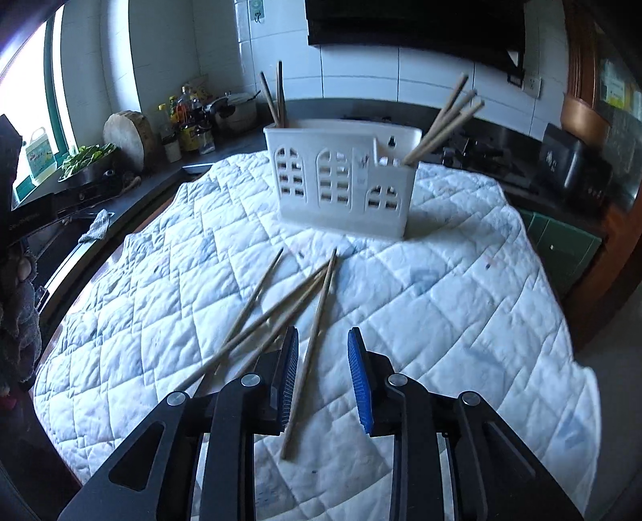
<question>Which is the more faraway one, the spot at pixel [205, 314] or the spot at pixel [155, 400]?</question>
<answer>The spot at pixel [205, 314].</answer>
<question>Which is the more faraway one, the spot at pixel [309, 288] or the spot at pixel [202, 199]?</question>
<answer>The spot at pixel [202, 199].</answer>
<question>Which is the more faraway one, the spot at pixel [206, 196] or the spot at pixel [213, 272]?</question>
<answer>The spot at pixel [206, 196].</answer>
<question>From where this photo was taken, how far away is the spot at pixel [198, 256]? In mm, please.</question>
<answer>323mm.</answer>
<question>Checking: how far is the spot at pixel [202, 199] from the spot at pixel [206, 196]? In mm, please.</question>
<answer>13mm.</answer>
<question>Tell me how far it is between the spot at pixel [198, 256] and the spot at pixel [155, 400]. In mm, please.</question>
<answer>207mm.</answer>
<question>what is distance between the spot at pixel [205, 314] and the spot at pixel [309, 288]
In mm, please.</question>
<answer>122mm.</answer>
